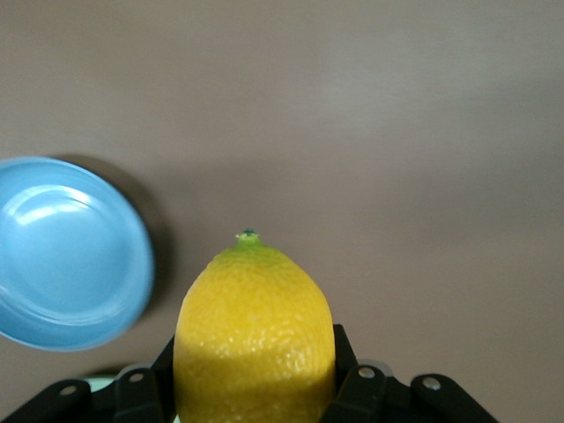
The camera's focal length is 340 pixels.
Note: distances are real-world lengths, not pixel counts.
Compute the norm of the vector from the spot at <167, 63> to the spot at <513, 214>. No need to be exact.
Straight line: 0.38 m.
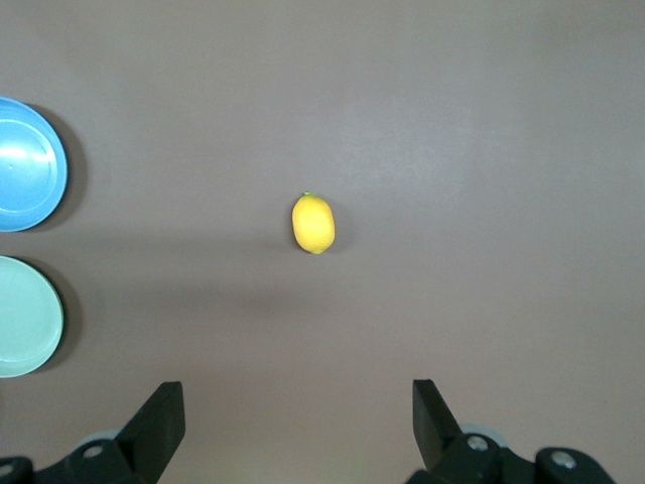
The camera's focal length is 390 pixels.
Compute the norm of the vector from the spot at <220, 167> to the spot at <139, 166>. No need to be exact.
Straight line: 0.13 m.
